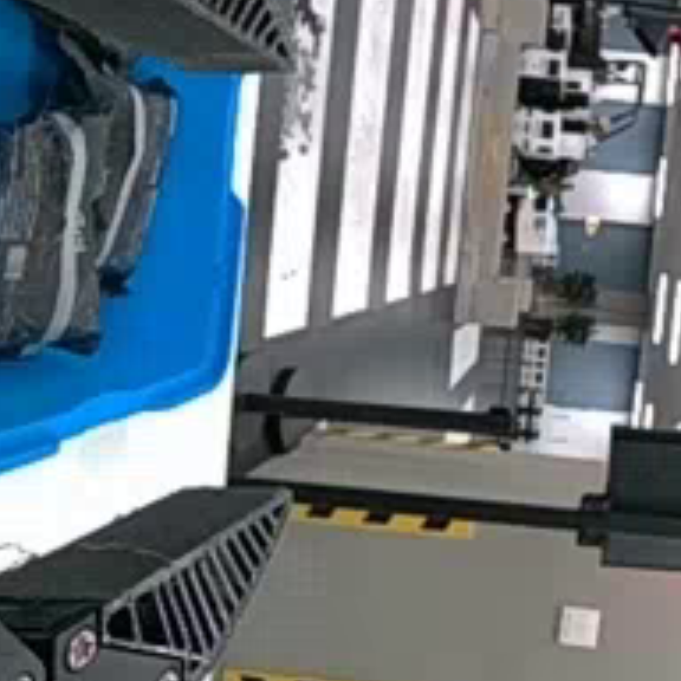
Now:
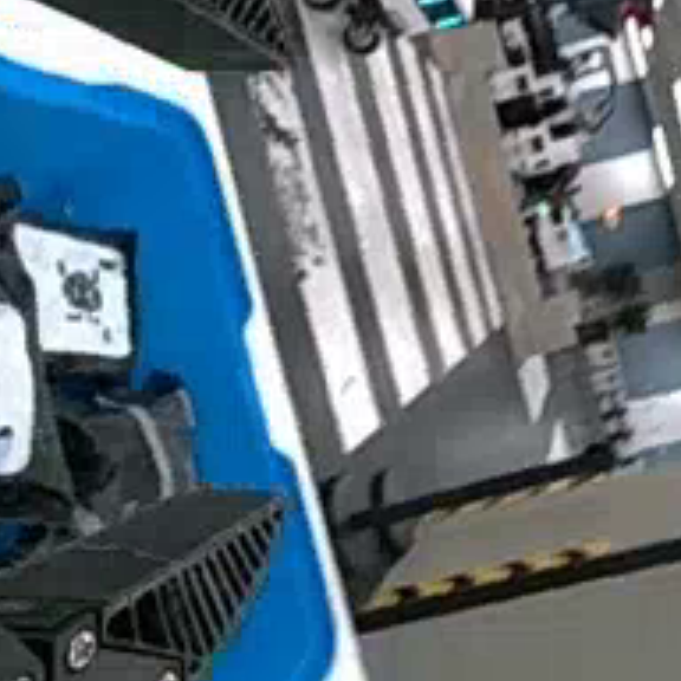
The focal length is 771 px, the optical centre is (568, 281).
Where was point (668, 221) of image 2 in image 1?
[644, 250]
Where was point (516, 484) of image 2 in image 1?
[414, 421]
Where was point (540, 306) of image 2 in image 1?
[495, 281]
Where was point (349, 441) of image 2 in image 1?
[271, 327]
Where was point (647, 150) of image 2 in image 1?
[648, 176]
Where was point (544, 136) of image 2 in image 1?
[555, 124]
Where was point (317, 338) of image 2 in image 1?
[275, 218]
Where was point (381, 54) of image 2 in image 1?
out of view
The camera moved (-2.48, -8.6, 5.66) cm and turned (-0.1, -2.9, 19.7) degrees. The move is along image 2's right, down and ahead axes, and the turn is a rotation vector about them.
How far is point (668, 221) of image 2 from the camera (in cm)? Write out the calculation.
Match in image 1: (644, 250)
Lens distortion: small
With the camera's turn undone = (644, 250) rotated by (0.1, 2.9, -19.7) degrees = (668, 218)
Shift in y = 218 - 221 = -3 px, too small to triangulate
Depth ≈ 1177.3 cm
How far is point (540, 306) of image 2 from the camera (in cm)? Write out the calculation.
Match in image 1: (495, 281)
Lens distortion: small
With the camera's turn undone = (495, 281) rotated by (0.1, 2.9, -19.7) degrees = (537, 298)
Shift in y = 298 - 306 = -8 px, too small to triangulate
Depth ≈ 745.7 cm
